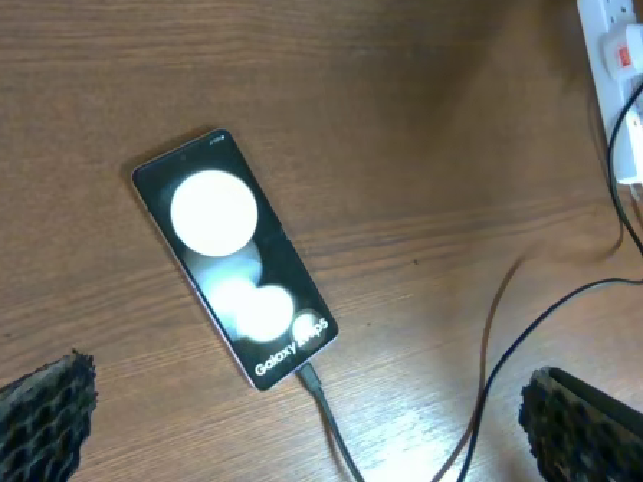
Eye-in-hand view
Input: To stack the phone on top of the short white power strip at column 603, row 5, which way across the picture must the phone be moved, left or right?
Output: right
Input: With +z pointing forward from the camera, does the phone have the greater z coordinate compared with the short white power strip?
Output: no
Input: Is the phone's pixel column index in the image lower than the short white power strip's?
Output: yes
